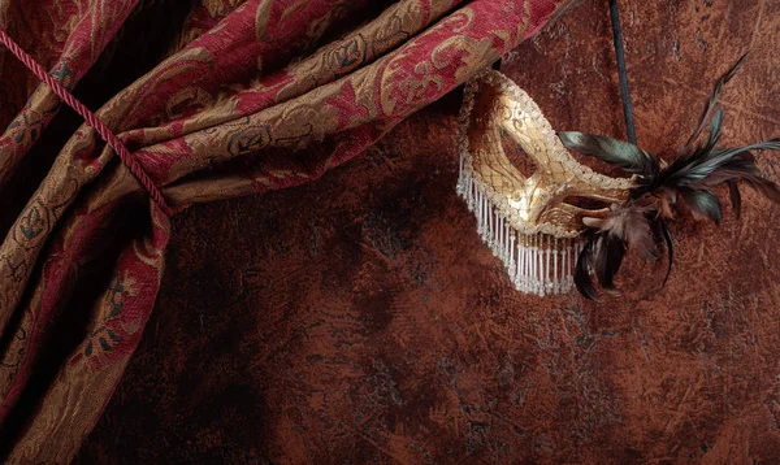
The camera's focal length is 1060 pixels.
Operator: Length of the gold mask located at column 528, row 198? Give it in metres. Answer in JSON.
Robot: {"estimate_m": 0.189}
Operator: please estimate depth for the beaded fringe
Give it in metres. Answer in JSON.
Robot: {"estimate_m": 0.878}
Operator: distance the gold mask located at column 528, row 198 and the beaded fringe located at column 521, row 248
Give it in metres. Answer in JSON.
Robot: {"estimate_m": 0.049}
